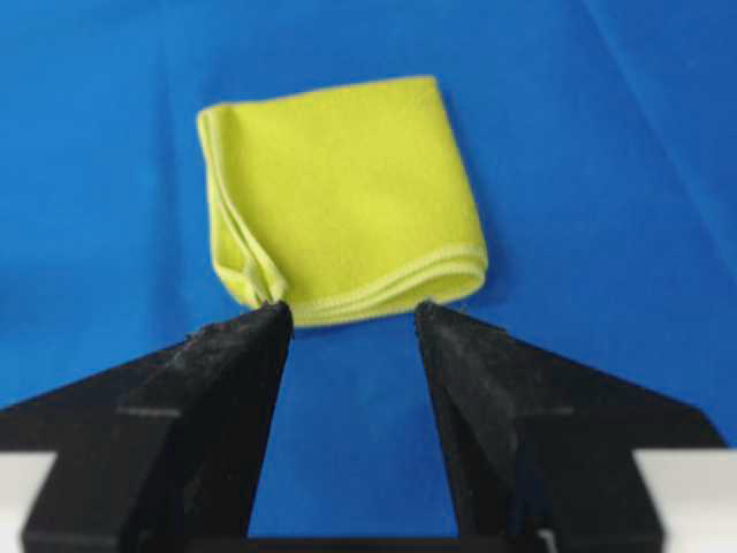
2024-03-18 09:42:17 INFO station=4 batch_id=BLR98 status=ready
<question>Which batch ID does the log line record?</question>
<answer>The log line records batch ID BLR98.</answer>
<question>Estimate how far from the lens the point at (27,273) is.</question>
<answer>It's about 40.1 cm away.</answer>
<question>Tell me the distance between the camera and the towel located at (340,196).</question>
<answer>I'd estimate 39.8 cm.</answer>
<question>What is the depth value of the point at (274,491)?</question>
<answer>Roughly 32.2 cm from the viewpoint.</answer>
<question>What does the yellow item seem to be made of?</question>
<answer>It seems to be made of soft fabric.</answer>
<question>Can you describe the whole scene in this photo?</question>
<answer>A folded yellow cloth lies on a blue surface. Two dark gripper fingers reach in from the bottom of the view, with white areas visible at the lower left and right edges.</answer>
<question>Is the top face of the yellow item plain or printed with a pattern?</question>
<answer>It is plain, with no printed pattern.</answer>
